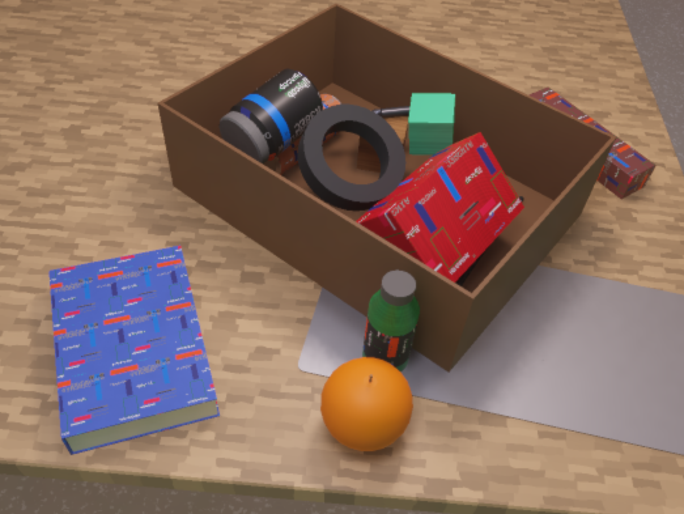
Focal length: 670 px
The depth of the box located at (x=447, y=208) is 674 mm.
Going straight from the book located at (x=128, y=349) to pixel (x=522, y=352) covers 388 mm.
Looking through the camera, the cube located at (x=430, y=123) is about 736 mm away.
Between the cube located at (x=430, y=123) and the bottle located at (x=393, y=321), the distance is 255 mm.
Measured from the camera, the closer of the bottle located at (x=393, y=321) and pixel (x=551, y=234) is the bottle located at (x=393, y=321).
